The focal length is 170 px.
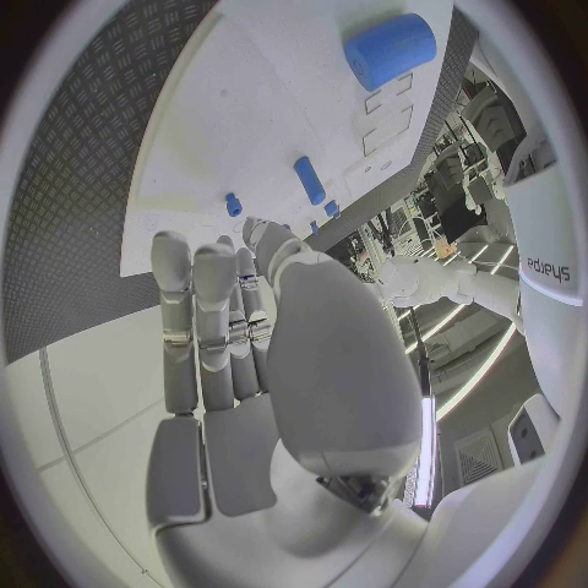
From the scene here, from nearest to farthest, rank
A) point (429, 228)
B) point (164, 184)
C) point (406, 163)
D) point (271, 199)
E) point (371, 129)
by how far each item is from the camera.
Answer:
point (164, 184) → point (371, 129) → point (271, 199) → point (406, 163) → point (429, 228)

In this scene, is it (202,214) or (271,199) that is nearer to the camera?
(202,214)

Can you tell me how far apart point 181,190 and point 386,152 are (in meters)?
0.274

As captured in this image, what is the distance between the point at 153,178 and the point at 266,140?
0.091m

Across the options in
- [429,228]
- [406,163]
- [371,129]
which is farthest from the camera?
[429,228]

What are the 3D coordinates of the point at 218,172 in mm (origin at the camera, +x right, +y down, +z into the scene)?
(-59, -82, 117)

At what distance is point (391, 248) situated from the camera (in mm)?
765

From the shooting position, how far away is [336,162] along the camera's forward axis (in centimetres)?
18.0

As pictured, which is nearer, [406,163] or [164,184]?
[164,184]

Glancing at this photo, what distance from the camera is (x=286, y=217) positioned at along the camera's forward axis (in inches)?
10.38

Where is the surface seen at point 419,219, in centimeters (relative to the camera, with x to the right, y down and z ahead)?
(273.5, -123.4, 265.8)

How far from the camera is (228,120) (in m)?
0.082

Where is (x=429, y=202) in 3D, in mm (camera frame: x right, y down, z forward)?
(2724, -1410, 2298)

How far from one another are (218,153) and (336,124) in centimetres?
11.1

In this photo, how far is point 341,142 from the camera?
0.487ft

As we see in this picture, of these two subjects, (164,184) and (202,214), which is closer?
(164,184)

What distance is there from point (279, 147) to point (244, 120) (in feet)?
0.150

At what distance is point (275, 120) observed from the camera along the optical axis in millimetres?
99

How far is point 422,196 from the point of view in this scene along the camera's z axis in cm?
240.9

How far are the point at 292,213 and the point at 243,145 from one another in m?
0.161

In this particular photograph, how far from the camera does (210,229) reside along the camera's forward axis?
0.598ft

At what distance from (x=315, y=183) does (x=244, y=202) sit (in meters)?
0.083

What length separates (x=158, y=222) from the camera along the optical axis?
0.120m
